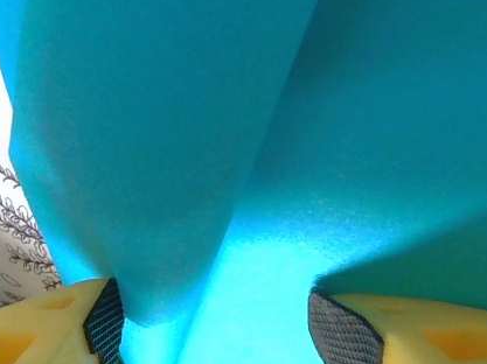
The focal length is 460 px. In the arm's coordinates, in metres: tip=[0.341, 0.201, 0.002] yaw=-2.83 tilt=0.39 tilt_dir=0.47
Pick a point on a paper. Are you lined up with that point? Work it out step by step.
Paper: pixel (201, 77)
Spot straight below the gripper: (235, 293)
Error right in the picture: about -0.005 m
Error up in the picture: about 0.048 m
Picture right, in the arm's axes = (cos(yaw), sin(yaw)) = (cos(-2.83), sin(-2.83)) = (-0.952, -0.307)
Picture up, in the arm's axes = (-sin(yaw), cos(yaw)) = (0.307, -0.952)
Move = error right * picture right + error up * picture up = -0.005 * (-0.952, -0.307) + 0.048 * (0.307, -0.952) = (0.019, -0.044) m
New position = tip + move = (0.341, 0.201) + (0.019, -0.044) = (0.360, 0.157) m
Length of the move = sqrt(0.019^2 + (-0.044)^2) = 0.048 m
Lined up (within 0.02 m)? 0.048 >= 0.02, so no
